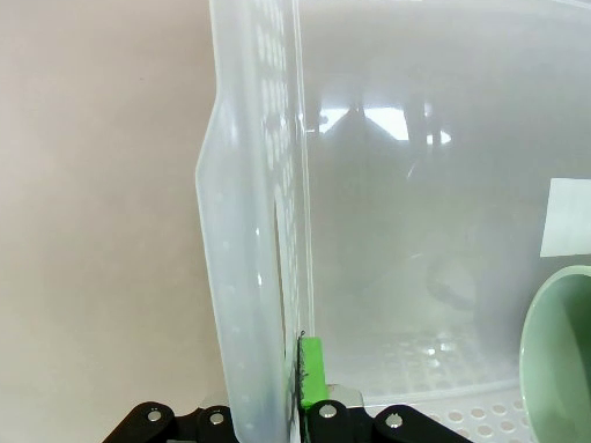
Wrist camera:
How far into the scene is pixel 98,345, counting from the camera? Reply in plain English.

I'd estimate 7.9 inches.

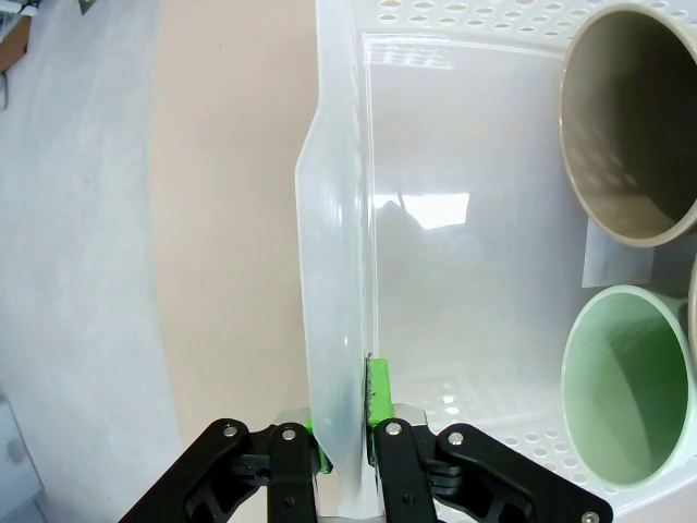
How far into the scene is the mint cup @ 626,404, counting from the camera? Reply in plain English.

I'd estimate 6.2 inches.

